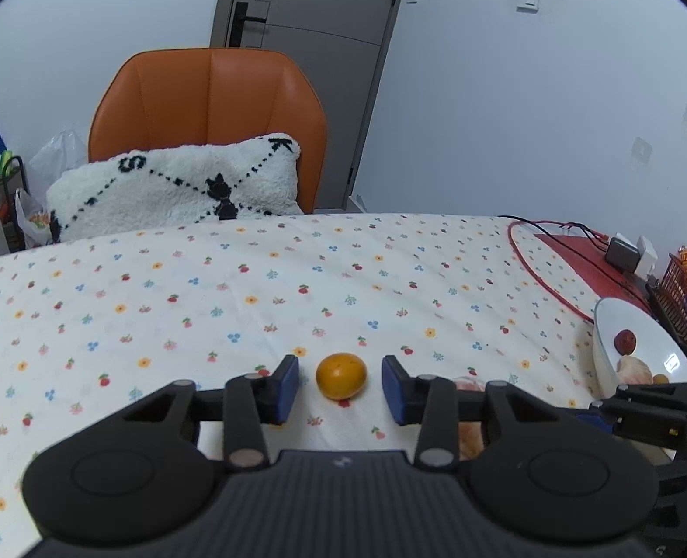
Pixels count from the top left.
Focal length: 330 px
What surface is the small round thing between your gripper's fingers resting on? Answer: A table with a white patterned tablecloth
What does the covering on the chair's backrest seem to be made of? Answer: Smooth leather or imitation leather
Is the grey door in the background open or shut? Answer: The grey door is shut.
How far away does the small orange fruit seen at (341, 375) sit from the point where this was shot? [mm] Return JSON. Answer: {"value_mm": 153}
